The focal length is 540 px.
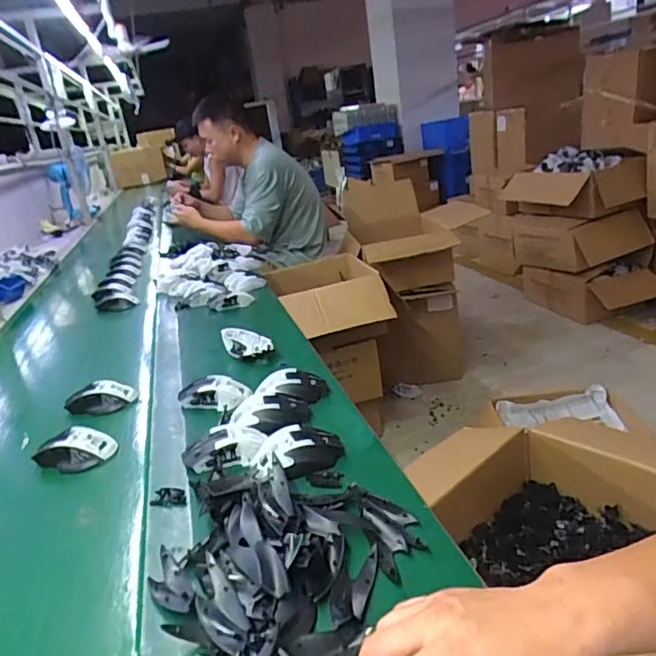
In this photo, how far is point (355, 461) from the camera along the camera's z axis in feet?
2.243

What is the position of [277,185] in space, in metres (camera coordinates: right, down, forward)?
(-0.178, -0.507, 1.935)

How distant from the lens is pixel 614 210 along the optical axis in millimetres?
2078

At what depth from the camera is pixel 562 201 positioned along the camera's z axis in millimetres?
2101

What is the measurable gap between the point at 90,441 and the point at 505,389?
1.687 meters

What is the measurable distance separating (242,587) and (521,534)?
0.780 metres

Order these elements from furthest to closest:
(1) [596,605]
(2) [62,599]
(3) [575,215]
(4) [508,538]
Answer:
(3) [575,215] → (4) [508,538] → (2) [62,599] → (1) [596,605]

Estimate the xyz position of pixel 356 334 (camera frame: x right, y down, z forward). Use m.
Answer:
(0.085, 0.020, 1.614)

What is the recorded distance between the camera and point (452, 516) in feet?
3.802

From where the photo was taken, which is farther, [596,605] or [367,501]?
[367,501]

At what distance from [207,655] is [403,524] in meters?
0.222

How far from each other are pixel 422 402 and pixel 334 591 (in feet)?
5.424

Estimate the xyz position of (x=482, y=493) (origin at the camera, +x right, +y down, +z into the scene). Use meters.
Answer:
(0.330, 0.354, 1.163)

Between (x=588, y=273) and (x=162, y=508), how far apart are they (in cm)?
210.2

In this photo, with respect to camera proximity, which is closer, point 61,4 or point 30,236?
point 61,4

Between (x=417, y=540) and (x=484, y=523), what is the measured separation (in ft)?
2.190

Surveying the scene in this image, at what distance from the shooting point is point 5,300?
1547 mm

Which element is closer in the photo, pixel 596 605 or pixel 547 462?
pixel 596 605

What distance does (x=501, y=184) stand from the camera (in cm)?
248.1

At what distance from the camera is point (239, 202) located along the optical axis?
7.689 ft

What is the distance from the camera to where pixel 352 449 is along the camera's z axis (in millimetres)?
704

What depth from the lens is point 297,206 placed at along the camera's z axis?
202.1cm

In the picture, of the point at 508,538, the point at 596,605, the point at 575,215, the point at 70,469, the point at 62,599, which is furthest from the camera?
the point at 575,215
